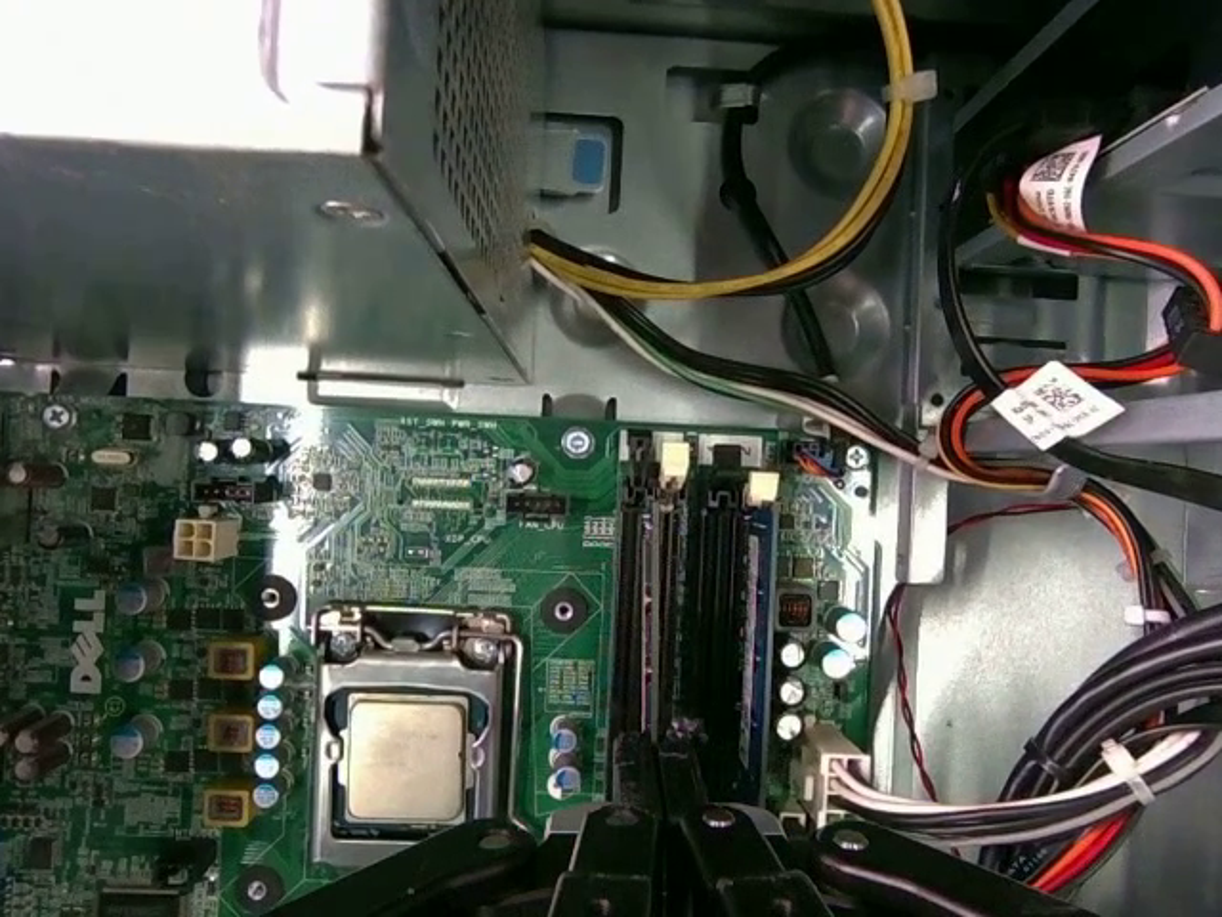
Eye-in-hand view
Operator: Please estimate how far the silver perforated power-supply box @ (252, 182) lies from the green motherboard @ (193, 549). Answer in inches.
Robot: ~5.8 in
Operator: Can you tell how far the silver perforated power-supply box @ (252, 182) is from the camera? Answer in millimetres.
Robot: ~61 mm
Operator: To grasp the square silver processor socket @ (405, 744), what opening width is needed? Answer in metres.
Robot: ~0.030 m
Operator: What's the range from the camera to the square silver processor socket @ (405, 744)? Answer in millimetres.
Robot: ~189 mm
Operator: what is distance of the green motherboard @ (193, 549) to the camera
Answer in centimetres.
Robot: ~18.1 cm
